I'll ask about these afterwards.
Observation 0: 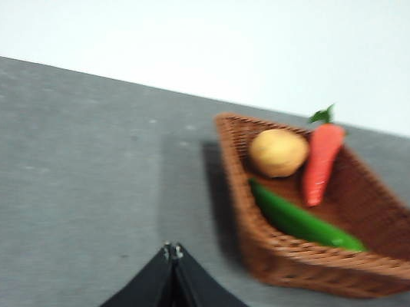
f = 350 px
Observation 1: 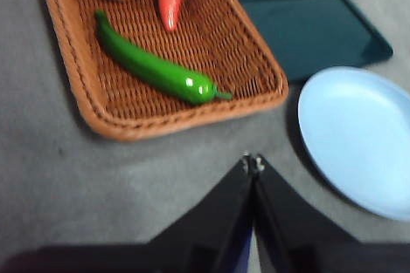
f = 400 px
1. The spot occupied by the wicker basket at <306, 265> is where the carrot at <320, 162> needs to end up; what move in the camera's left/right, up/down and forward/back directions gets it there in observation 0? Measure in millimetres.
left by 86, down by 92 and back by 178
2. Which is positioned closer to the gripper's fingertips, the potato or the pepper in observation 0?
pepper
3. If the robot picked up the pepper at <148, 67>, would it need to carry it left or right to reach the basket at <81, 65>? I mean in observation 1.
left
